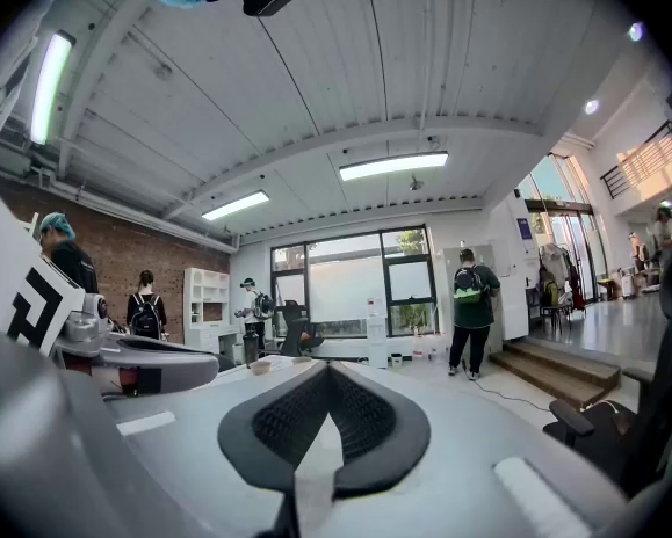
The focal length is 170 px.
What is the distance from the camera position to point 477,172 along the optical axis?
219.7 cm

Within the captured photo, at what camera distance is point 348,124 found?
61.59 inches

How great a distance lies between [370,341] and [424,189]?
276.7 centimetres

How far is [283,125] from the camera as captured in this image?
1.49 m

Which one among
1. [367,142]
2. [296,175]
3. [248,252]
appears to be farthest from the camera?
[248,252]

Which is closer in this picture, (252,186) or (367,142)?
(367,142)

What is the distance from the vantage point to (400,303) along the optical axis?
3.38 meters

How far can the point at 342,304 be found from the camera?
368.7 cm

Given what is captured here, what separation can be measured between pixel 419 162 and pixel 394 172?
728 mm

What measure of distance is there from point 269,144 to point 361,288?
297.9 centimetres

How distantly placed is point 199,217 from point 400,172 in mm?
3749

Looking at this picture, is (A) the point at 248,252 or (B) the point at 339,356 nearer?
(B) the point at 339,356

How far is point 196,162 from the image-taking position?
1.68 meters

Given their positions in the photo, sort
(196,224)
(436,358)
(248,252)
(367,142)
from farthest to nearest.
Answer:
1. (248,252)
2. (196,224)
3. (436,358)
4. (367,142)

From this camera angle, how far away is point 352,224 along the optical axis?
12.001 feet

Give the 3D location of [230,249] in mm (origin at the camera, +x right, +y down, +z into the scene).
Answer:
(-2512, -466, 3776)

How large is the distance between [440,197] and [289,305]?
11.769ft

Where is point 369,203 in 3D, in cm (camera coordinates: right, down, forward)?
(64.3, -124.6, 320.2)

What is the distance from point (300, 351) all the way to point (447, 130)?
318.5 centimetres

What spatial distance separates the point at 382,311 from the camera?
2.90m

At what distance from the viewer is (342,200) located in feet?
10.03

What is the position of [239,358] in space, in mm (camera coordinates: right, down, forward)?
(-1820, 1710, 2844)

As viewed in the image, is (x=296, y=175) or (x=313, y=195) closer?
(x=296, y=175)
